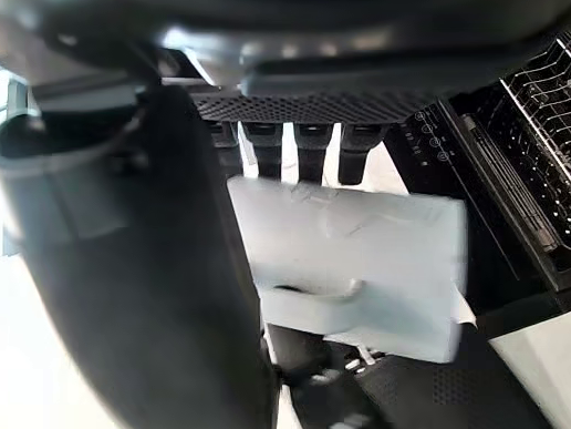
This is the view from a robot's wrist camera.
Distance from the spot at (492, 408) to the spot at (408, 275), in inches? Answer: 3.0 in
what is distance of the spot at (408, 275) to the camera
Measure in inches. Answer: 4.5 in
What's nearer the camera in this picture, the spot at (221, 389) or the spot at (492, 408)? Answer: the spot at (221, 389)
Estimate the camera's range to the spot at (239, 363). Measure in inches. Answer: 2.5 in
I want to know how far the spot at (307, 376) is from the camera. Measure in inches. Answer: 6.3 in
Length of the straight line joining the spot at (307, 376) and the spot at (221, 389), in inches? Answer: 4.3 in
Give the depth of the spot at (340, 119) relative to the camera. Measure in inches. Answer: 3.3 in
